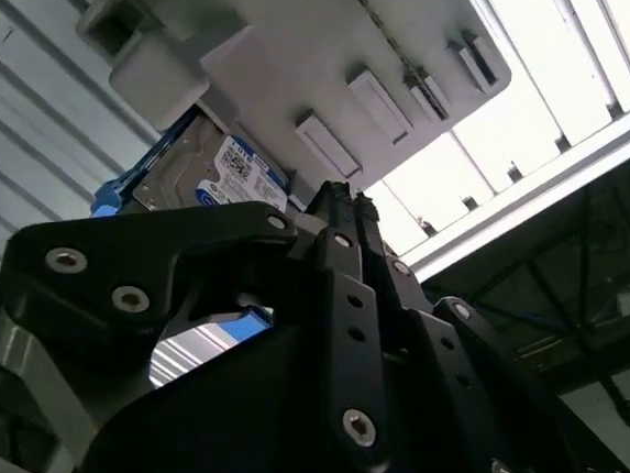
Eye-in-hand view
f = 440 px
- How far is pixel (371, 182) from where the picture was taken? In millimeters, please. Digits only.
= 339
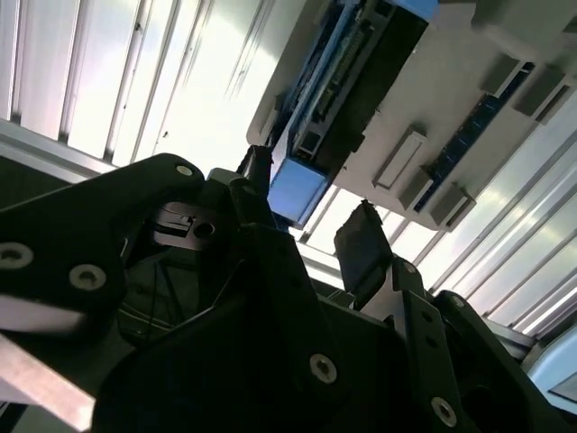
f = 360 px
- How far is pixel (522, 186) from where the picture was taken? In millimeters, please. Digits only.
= 329
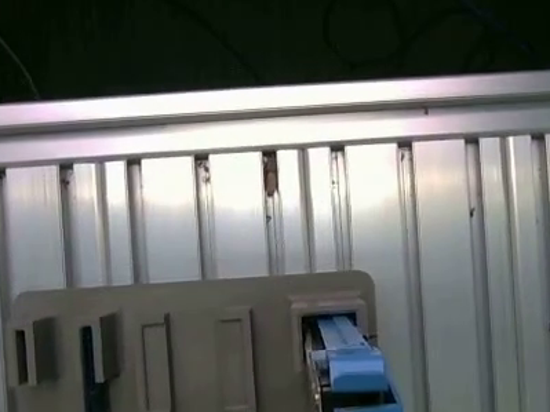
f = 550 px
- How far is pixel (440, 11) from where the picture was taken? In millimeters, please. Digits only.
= 1159
